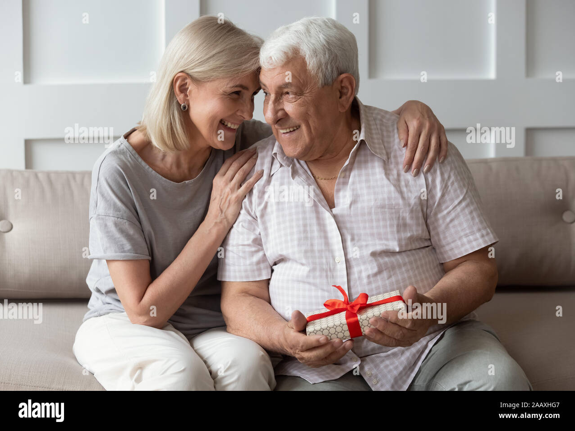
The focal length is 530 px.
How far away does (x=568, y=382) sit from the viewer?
138 cm

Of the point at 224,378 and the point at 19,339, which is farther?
the point at 19,339

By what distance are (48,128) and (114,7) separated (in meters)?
0.57

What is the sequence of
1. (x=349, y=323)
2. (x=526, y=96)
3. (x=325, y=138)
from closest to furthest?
(x=349, y=323) < (x=325, y=138) < (x=526, y=96)

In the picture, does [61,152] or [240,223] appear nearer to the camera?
[240,223]

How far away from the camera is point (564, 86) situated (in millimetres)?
2252

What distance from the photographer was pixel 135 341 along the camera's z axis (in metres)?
1.33

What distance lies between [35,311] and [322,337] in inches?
45.4

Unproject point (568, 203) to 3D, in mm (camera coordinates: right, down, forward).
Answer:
(1005, -44, 1892)

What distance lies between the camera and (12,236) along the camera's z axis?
183cm

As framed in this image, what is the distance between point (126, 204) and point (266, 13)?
46.4 inches

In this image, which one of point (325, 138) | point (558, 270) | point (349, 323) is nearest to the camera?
point (349, 323)

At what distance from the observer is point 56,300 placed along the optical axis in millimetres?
1939

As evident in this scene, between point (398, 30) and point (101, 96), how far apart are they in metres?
1.27

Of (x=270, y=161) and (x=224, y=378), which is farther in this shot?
(x=270, y=161)

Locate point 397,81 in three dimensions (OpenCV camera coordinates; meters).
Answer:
(0.46, -0.56, 2.22)

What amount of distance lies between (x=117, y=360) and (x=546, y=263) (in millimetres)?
1459

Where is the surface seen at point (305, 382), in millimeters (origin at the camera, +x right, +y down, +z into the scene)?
(44, 415, 1313)

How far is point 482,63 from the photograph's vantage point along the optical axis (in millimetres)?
2255

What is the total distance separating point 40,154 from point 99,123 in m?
0.30

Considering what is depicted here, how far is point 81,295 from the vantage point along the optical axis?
74.5 inches

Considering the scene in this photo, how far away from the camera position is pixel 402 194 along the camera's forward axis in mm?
1415

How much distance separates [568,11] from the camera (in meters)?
2.25
